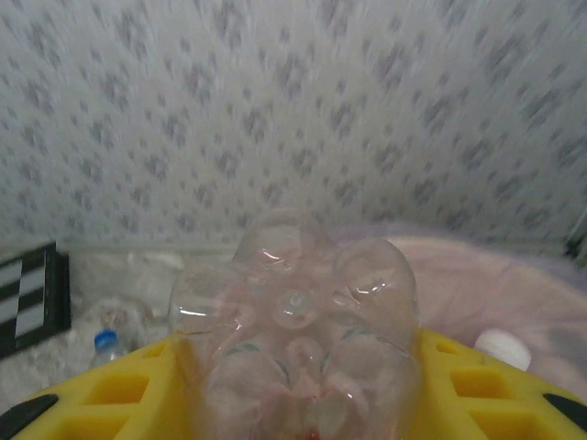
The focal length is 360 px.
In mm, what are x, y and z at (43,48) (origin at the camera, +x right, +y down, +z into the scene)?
(-303, -208, 428)

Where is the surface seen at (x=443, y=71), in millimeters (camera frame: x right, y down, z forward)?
(166, -166, 397)

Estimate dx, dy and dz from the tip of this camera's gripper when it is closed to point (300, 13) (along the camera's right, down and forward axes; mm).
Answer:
(5, -250, 275)

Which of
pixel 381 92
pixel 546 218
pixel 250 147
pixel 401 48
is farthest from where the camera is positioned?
pixel 546 218

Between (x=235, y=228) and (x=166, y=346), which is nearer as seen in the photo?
(x=166, y=346)

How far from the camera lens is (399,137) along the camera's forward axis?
0.47 m

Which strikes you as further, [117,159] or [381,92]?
[117,159]

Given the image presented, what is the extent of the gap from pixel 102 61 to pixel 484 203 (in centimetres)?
55.6

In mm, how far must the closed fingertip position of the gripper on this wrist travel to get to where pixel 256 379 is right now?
26

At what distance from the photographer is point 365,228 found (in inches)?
23.91

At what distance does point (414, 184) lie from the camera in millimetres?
524

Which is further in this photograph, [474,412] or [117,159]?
[117,159]

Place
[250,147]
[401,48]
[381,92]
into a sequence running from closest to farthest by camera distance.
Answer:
[401,48] → [381,92] → [250,147]

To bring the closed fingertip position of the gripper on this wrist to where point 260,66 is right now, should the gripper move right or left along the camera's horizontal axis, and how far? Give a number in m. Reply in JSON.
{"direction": "left", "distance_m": 0.040}

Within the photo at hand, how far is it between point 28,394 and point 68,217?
310 mm

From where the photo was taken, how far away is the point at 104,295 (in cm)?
61.0

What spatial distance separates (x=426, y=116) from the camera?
1.448 feet

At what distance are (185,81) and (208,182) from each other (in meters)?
0.17

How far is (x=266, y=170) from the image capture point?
21.11 inches

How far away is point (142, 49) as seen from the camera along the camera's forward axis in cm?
41.6

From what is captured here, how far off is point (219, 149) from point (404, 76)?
0.869 feet

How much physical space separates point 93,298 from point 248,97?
43.7 cm

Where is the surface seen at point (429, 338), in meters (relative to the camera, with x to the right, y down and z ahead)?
(0.032, 0.028, 0.083)

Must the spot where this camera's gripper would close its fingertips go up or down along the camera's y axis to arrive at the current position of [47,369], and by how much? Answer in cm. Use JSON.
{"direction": "down", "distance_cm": 18.9}

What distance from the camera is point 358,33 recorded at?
377mm

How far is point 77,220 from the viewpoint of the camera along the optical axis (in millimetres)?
683

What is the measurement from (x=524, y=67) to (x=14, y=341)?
0.77 meters
